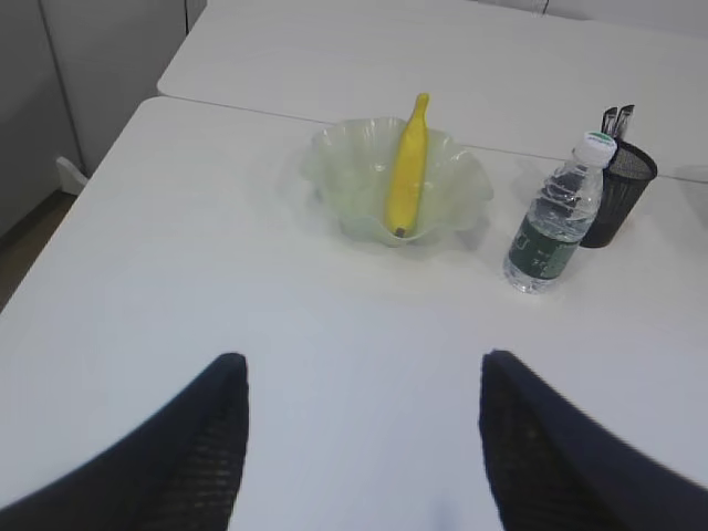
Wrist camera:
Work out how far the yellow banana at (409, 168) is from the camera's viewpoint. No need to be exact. Approx. 64 centimeters
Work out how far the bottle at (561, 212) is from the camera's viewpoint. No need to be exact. Approx. 51 centimeters
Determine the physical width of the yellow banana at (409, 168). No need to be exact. Approx. 4 centimeters
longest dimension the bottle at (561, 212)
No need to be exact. Approx. 18 centimeters
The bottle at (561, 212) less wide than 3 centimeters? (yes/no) No
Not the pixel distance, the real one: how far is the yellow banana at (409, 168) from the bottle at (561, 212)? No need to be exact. Approx. 19 centimeters
